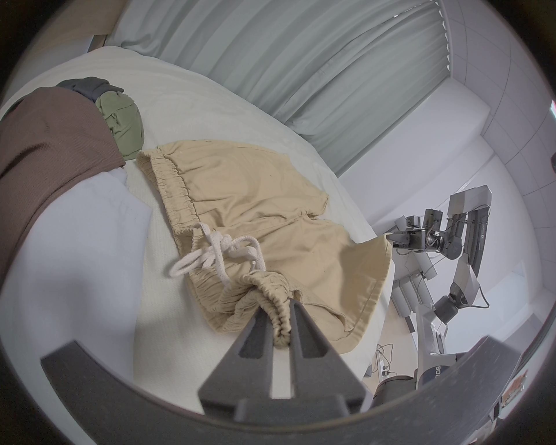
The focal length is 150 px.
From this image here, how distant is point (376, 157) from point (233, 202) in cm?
232.0

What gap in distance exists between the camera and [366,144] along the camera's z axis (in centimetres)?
171.8

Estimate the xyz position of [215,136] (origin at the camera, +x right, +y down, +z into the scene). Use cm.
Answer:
(-14.0, -19.6, 29.6)

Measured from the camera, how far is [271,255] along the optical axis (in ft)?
0.644

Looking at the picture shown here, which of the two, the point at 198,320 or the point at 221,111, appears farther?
the point at 221,111

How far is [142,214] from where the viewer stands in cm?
11.4

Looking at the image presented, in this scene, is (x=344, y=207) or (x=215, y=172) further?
(x=344, y=207)

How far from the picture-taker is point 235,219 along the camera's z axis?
7.25 inches

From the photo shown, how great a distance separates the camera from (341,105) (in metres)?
1.160

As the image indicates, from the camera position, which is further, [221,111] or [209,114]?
[221,111]

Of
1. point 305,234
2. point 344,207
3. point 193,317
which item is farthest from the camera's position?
point 344,207

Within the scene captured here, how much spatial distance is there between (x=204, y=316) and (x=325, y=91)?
1.599 meters

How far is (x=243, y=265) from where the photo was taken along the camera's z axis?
0.139 m

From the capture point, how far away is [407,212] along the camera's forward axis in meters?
1.779

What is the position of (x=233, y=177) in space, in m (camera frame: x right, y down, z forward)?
(-0.064, -0.065, 0.207)

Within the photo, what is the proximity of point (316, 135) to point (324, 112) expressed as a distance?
0.885ft

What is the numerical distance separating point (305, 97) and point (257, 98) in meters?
0.398

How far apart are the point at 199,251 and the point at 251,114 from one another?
2.610ft

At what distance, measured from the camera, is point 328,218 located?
1.441 feet

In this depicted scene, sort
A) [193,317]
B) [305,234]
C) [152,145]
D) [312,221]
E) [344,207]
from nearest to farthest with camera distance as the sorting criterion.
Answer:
1. [193,317]
2. [152,145]
3. [305,234]
4. [312,221]
5. [344,207]

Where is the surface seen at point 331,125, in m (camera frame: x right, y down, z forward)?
(0.560, -1.029, 1.364)

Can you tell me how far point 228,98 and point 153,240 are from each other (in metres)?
0.809

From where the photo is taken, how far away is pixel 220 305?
0.328 feet
